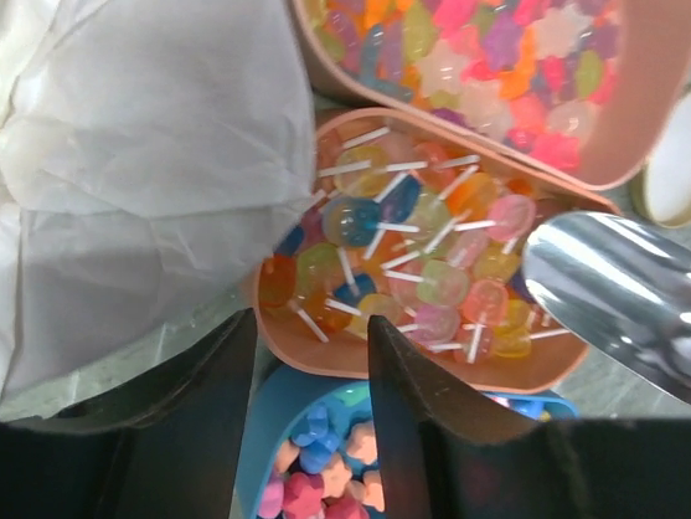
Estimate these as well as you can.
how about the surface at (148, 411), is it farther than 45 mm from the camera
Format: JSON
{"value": true}

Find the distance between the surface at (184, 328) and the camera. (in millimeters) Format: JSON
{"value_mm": 205}

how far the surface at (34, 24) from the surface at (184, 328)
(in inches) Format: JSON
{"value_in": 6.0}

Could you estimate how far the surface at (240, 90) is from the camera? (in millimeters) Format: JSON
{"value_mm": 78}

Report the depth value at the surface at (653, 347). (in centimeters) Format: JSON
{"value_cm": 20.2}

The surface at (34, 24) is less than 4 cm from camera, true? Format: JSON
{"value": false}

